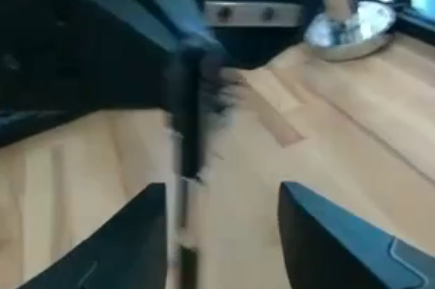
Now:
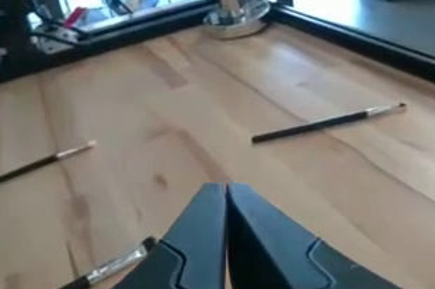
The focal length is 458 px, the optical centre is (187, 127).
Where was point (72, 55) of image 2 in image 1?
hidden
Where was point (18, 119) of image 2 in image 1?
[92, 190]
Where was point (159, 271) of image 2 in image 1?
on the gripper
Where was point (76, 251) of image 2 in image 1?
out of view
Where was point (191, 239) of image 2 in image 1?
on the gripper
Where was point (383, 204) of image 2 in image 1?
out of view
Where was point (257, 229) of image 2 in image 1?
on the gripper
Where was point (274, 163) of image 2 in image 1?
out of view
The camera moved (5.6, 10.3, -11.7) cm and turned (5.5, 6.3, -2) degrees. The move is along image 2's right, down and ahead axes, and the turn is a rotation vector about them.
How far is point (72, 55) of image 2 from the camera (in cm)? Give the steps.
In image 1: hidden, so can't triangulate
Depth by eye: about 67.4 cm
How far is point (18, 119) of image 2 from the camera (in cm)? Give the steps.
In image 1: (92, 190)
Lens distortion: small
With the camera's turn undone = (92, 190) rotated by (-5.5, -6.3, 2) degrees = (33, 234)
Parallax in y = 234 - 119 = 115 px
Pixels from centre = 234 - 127 = 107 px
Depth = (focal length * move down - pixels from centre * move ahead) / parallax = (458 * 10.3 - 107 * (-11.7)) / 115 = (4717.4 - (-1251.9)) / 115 = 5969.3 / 115 = 51.9 cm
